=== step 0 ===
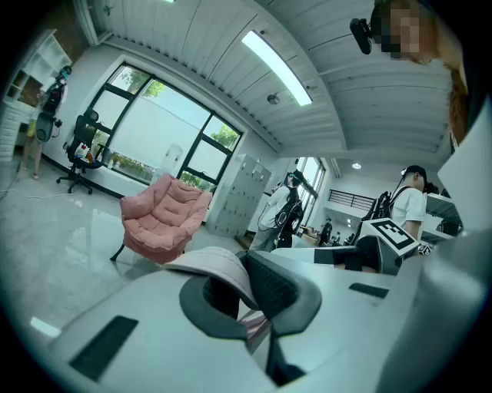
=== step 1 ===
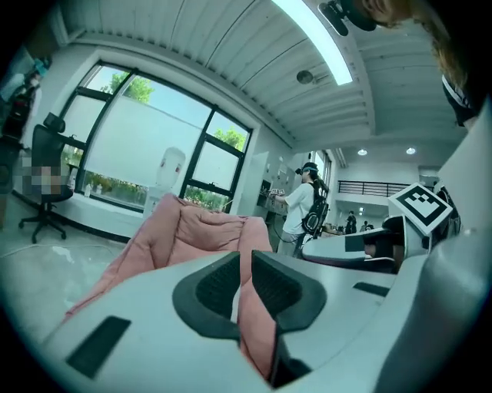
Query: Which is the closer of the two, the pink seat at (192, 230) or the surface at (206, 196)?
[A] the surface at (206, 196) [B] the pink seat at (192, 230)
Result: B
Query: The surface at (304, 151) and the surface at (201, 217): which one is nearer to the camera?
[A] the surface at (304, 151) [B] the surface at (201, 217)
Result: B
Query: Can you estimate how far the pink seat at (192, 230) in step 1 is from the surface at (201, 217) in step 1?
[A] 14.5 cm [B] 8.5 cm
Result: B
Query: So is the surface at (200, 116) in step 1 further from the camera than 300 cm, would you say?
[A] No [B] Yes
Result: A
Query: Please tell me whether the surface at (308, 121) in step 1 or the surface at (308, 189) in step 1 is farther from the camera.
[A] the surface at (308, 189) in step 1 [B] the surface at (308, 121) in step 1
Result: B
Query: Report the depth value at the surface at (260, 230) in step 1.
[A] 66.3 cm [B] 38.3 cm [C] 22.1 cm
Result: A
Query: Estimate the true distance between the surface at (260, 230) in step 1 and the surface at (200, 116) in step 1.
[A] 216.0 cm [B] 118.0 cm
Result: A
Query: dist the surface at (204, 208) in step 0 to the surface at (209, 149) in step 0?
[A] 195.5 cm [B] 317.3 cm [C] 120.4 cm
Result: A
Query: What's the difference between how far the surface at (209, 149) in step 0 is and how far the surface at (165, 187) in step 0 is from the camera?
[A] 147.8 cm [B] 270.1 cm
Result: A
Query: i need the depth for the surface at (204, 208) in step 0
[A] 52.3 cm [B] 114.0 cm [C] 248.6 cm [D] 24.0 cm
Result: B
